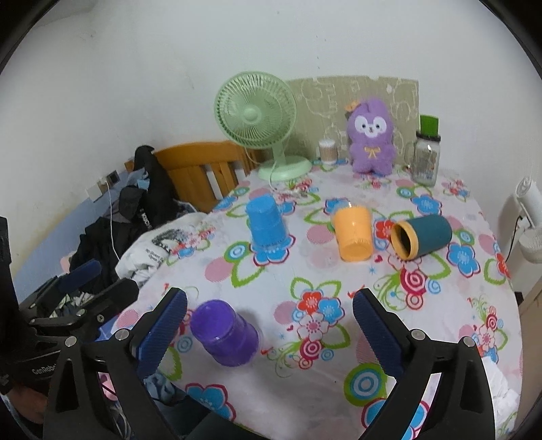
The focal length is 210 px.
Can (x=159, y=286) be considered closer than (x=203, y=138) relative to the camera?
Yes

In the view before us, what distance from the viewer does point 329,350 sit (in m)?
0.220

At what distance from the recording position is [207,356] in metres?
0.242

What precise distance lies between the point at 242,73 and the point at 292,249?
43.1 cm

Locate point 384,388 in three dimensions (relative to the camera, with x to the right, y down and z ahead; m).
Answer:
(0.131, 0.180, 0.160)

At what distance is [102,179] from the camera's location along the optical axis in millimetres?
983

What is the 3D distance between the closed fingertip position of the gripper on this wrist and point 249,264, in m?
0.242

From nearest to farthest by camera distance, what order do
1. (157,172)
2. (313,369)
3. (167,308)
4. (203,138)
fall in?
(167,308) → (313,369) → (203,138) → (157,172)

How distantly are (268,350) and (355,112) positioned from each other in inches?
23.83

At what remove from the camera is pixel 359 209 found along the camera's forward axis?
1.038 feet

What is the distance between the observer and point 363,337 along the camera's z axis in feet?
0.726

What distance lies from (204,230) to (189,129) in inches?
23.50

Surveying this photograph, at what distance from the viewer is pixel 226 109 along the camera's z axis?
46.9 cm

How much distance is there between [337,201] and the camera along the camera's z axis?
0.461m

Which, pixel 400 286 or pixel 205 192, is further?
pixel 205 192

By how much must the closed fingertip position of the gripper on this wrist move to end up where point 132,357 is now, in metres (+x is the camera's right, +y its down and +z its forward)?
(-0.053, 0.011, -0.074)

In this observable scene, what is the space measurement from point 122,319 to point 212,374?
233mm

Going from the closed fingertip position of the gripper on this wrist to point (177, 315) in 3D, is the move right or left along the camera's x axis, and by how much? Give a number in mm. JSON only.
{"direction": "left", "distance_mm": 49}

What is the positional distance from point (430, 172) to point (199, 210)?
104.2 cm

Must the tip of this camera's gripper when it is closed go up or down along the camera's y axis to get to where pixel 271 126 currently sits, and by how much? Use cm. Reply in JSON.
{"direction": "up", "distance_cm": 30.0}

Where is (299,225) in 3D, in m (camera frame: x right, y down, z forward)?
(0.061, -0.014, 0.424)

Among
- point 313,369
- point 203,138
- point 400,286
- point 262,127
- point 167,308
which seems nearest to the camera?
point 167,308

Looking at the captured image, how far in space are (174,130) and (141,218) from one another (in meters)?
0.453

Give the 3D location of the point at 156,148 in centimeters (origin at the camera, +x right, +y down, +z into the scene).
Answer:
(-62.0, -45.9, 95.5)

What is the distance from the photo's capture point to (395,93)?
42.8 cm

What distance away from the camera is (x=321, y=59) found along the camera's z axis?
1.480 feet

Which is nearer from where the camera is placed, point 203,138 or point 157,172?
point 203,138
